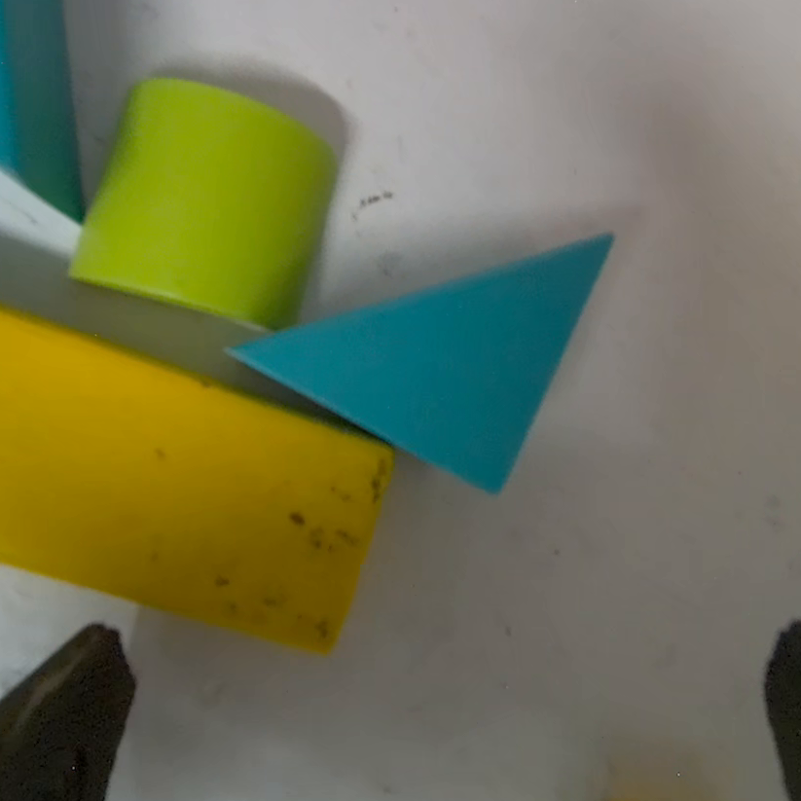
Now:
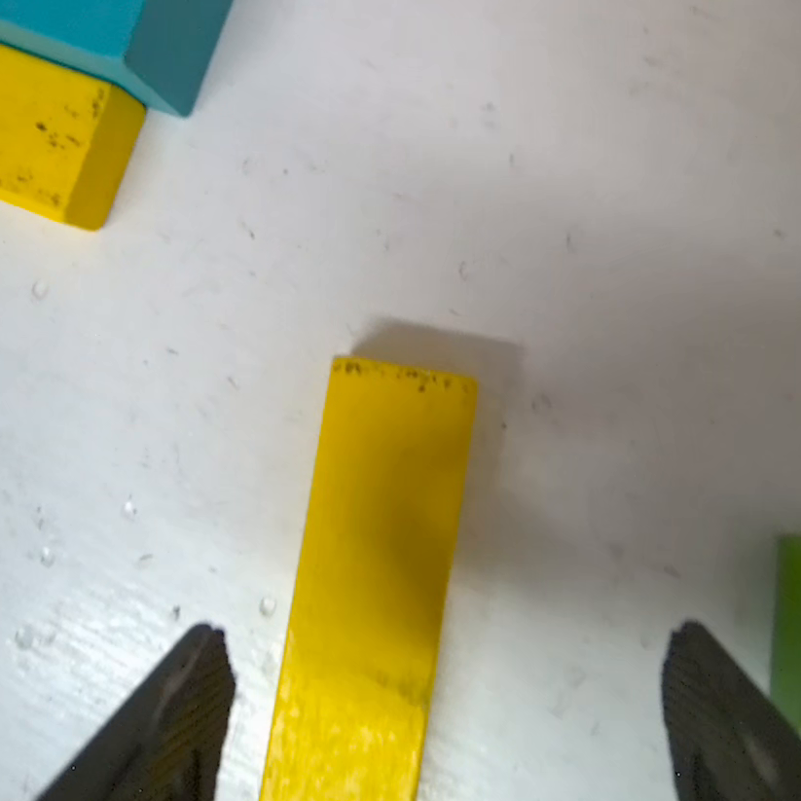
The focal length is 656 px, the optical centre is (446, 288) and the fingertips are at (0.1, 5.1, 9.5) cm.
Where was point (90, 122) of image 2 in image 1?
[367, 508]
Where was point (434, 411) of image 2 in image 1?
out of view
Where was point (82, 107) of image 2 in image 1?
[356, 487]
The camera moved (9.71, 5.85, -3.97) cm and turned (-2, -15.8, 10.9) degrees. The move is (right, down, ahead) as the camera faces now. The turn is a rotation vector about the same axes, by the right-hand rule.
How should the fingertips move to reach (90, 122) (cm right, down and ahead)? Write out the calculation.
In image 1: (367, 508)
Lens distortion: small
Corrected for the turn = (367, 508) rotated by (2, 15.8, -10.9) degrees = (589, 479)
Disparity in x = 589 - 90 = 499 px
Pixels from centre = 589 - 446 = 143 px
Depth = (focal length * move right - pixels from centre * move ahead) / disparity = (656 * 9.71 - 143 * (-3.97)) / 499 = (6369.76 - (-567.71)) / 499 = 6937.47 / 499 = 13.9 cm
Right of the camera ~ -7.6 cm
Down from the camera ~ -3.3 cm
Offset = (right, down, depth) - fingertips = (-7.6, -3.3, 13.9) - (0.1, 5.1, 9.5) = (-7.7, -8.4, 4.4) cm
Between the fingers? no
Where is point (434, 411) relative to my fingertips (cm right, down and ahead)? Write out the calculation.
In image 1: out of view, so can't triangulate
Depth by eye ~ 13.1 cm
Right of the camera ~ -0.2 cm
Down from the camera ~ 2.3 cm
Offset = (right, down, depth) - fingertips = (-0.2, 2.3, 13.1) - (0.1, 5.1, 9.5) = (-0.3, -2.8, 3.6) cm
Between the fingers? no
